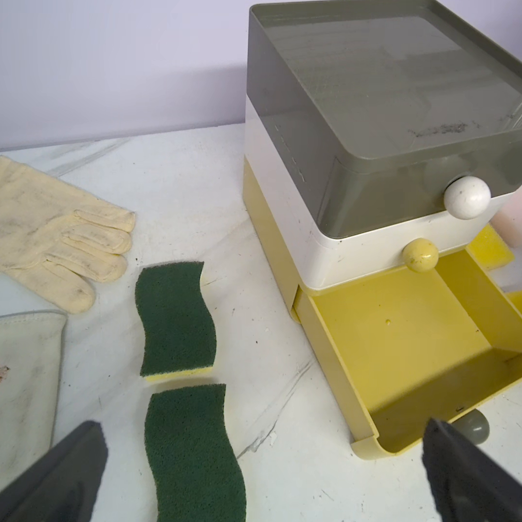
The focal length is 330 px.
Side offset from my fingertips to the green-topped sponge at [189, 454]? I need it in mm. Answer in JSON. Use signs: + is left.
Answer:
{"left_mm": 64}
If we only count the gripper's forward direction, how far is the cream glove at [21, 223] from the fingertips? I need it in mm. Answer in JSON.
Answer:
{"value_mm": 308}
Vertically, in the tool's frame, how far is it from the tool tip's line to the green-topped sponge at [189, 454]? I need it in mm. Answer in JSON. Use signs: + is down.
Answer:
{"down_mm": 172}
